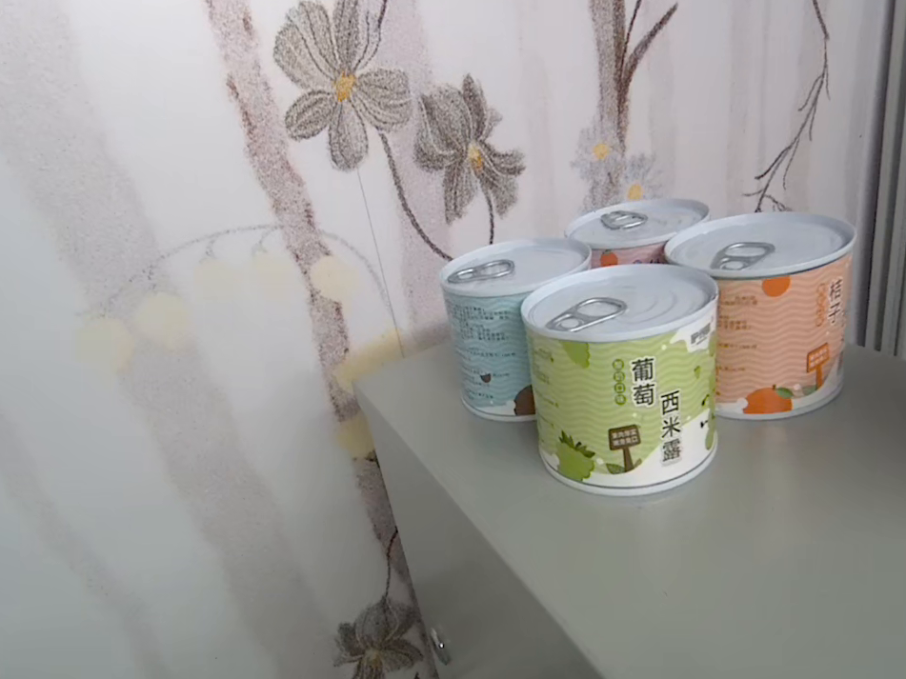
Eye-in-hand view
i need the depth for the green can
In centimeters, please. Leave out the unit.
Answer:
22.9
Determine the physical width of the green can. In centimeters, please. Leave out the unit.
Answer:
6.6
